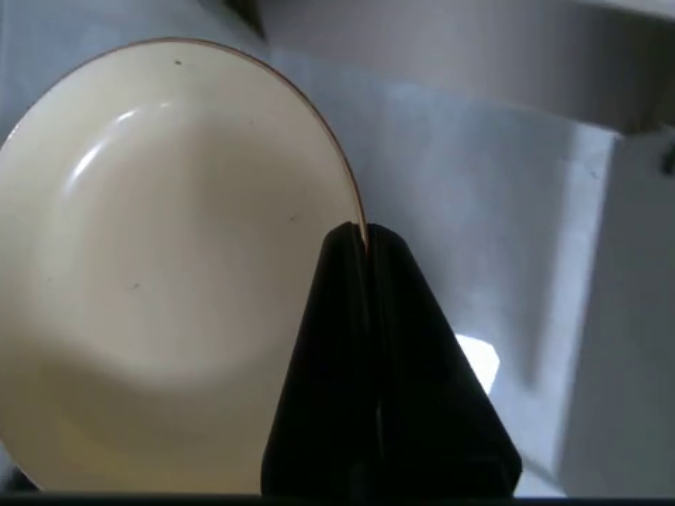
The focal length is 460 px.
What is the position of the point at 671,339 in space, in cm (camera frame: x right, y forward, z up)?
(25.3, 35.0, -6.6)

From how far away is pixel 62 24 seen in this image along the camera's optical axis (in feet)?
2.111

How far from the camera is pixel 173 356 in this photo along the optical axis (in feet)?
0.553

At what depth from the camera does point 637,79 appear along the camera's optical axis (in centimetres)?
41.9

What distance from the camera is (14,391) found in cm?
15.7

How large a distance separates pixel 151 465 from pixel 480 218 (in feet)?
1.816

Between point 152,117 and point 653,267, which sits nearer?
point 152,117

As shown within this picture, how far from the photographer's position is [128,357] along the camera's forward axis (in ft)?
0.558

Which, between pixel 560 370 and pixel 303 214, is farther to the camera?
pixel 560 370

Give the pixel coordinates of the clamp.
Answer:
(364, 323)

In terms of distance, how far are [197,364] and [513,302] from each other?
0.563 meters

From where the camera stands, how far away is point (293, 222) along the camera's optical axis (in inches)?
6.18

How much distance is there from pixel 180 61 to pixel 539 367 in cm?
65.0

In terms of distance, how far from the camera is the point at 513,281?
2.097ft

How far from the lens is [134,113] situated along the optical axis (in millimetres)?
169

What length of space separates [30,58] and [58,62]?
44 millimetres

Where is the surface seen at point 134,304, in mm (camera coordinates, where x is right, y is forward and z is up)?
(-78, 174, -20)

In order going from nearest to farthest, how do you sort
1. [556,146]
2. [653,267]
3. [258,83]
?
[258,83] → [653,267] → [556,146]
